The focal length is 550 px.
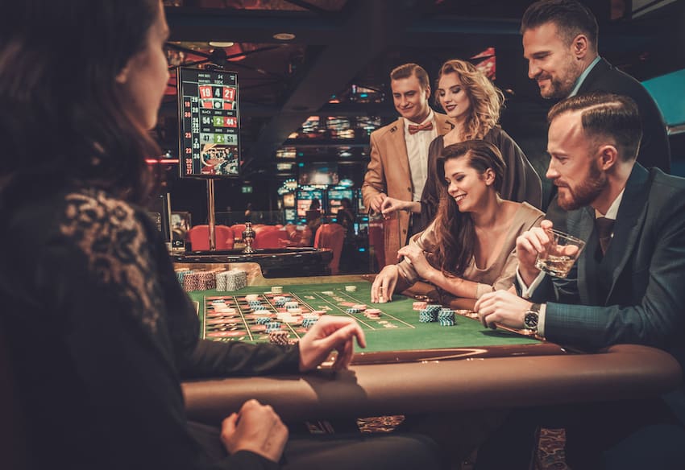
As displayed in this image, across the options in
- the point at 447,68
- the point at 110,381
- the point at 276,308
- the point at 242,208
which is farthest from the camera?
the point at 242,208

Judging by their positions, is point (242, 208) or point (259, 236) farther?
point (242, 208)

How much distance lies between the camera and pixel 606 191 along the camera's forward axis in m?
1.88

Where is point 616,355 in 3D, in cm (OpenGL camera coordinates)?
(75, -33, -152)

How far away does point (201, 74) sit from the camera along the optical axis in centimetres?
493

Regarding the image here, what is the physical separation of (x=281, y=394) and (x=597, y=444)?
1.07m

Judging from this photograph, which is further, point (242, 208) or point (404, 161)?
point (242, 208)

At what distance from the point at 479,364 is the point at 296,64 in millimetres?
6731

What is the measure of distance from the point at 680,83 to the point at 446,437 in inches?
162

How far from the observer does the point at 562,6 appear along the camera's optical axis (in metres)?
2.63

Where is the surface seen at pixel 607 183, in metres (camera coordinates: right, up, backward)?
(0.90, 0.17, -1.87)

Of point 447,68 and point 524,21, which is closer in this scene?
point 524,21

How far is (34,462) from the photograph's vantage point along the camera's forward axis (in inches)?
30.7

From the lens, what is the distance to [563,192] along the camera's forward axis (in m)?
1.94

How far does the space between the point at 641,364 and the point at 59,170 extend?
1454mm

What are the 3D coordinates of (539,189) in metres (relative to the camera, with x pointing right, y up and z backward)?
(1.14, 0.26, -3.20)

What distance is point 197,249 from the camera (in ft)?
24.8

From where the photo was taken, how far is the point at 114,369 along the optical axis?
2.35ft

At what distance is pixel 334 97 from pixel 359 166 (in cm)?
1038

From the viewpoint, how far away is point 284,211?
2258 cm

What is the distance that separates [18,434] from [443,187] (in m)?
2.69

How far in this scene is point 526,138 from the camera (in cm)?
515

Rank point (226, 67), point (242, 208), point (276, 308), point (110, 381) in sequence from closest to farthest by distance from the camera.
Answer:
point (110, 381) → point (276, 308) → point (226, 67) → point (242, 208)
